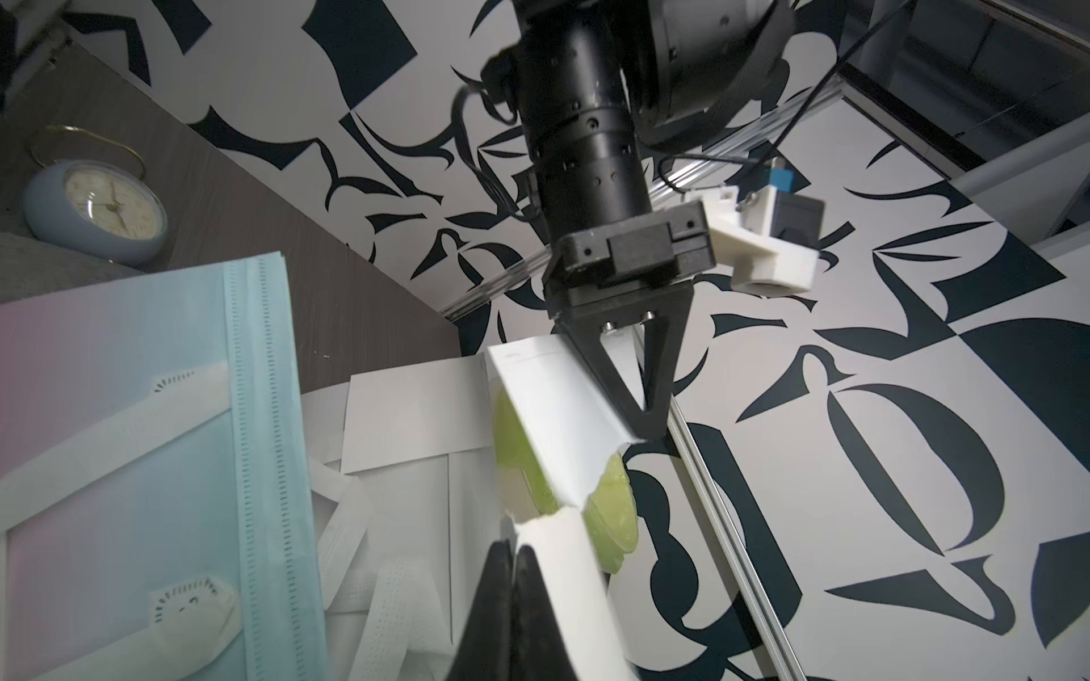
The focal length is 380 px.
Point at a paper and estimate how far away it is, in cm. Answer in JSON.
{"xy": [418, 410], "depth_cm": 33.5}
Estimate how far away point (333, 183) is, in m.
0.676
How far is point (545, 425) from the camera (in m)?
0.174
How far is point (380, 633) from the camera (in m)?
0.192
